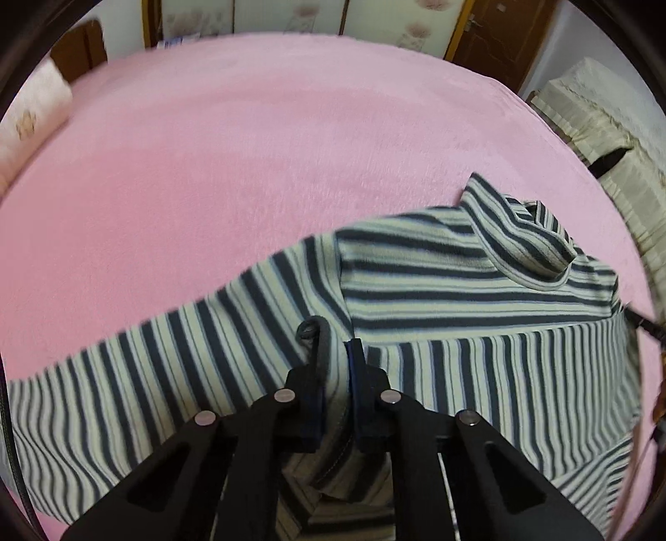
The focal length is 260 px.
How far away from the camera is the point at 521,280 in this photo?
0.171 meters

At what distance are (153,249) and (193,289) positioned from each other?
5.0 centimetres

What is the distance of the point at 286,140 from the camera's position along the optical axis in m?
0.218

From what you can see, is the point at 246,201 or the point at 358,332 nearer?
the point at 358,332

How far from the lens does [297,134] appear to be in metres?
0.225

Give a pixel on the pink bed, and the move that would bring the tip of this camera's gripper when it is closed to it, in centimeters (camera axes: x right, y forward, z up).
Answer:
(250, 146), offset (-7.8, 7.8, 16.3)

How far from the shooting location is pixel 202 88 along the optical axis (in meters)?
0.296

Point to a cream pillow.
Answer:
[29, 125]

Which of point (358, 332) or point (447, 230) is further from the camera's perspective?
point (447, 230)

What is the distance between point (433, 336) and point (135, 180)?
28.0cm

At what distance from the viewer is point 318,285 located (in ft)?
0.454

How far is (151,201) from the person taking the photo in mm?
165

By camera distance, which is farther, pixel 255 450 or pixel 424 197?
pixel 424 197

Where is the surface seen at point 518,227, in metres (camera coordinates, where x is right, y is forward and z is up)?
(0.167, 0.183, 0.049)

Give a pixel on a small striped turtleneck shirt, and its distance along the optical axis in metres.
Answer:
(437, 283), 0.158 metres

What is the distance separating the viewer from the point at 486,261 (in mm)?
172

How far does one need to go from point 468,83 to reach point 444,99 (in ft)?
1.281

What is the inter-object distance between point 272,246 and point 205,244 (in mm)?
46

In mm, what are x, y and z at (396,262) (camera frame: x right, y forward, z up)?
(41, 160, 13)

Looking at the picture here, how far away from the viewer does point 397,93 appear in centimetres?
34.0
